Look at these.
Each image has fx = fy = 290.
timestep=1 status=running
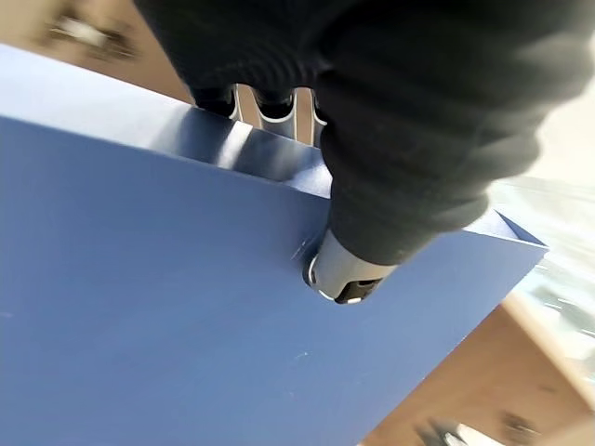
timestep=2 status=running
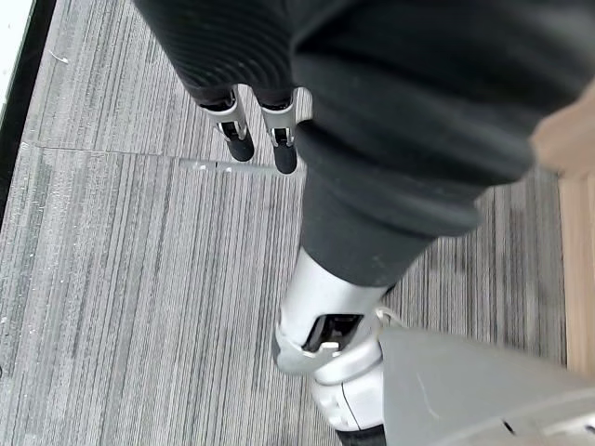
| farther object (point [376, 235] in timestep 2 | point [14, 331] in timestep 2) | point [14, 331] in timestep 2 |
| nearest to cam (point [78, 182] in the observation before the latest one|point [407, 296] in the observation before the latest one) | point [78, 182] in the observation before the latest one |
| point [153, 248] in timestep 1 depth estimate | 9 centimeters |
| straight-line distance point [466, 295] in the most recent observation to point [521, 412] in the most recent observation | 50 centimeters |
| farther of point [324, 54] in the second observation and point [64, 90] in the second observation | point [64, 90] in the second observation |
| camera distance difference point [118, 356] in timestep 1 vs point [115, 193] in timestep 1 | 4 centimeters |
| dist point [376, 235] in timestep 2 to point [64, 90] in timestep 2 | 85 centimeters |
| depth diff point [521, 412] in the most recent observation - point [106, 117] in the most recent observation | -49 centimeters |
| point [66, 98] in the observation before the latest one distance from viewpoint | 8 centimeters |
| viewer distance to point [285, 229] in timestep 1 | 10 centimeters |
